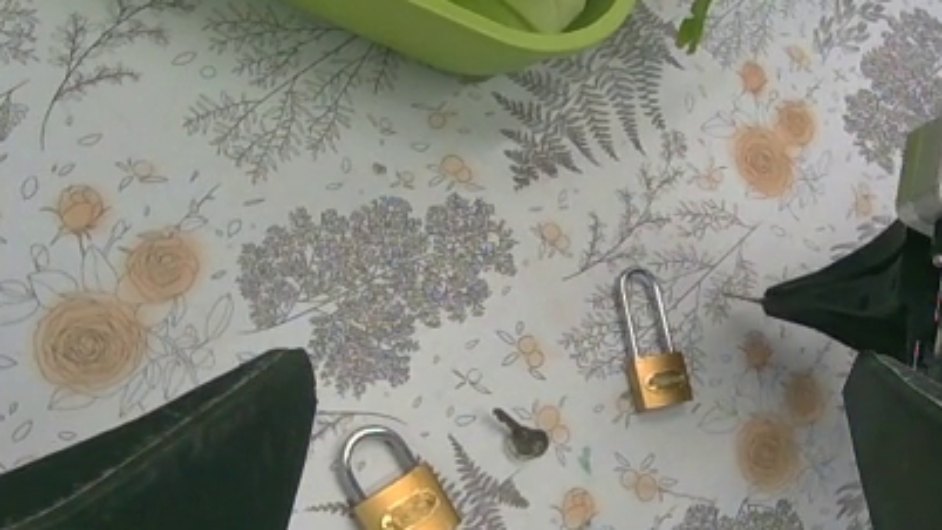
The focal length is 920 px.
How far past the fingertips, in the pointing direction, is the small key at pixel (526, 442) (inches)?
4.9 inches along the approach axis.

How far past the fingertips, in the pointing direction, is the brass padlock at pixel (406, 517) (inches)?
3.2 inches along the approach axis.

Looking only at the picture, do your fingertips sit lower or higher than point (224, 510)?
The fingertips are higher in the picture.

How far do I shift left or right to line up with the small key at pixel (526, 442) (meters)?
That's 0.028 meters to the left.

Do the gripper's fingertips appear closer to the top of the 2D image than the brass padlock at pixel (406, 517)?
Yes.

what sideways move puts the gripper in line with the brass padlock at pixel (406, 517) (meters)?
Approximately 0.075 meters to the left.

